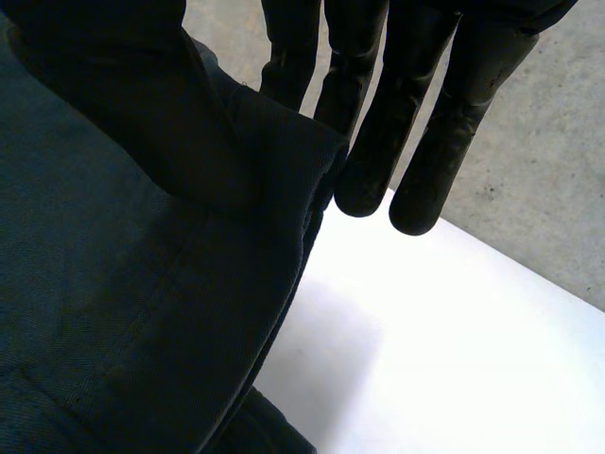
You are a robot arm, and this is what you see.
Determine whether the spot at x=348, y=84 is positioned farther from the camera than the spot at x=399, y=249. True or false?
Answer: false
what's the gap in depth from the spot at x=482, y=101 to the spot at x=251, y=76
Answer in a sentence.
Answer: The difference in camera distance, the spot at x=251, y=76 minus the spot at x=482, y=101, is 62.2 cm.
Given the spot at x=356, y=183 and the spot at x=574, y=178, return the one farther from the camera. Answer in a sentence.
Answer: Of the spot at x=356, y=183 and the spot at x=574, y=178, the more distant from the viewpoint is the spot at x=574, y=178.
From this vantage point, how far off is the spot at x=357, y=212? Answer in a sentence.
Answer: The z-distance from the camera to the spot at x=357, y=212 is 13.4 cm.
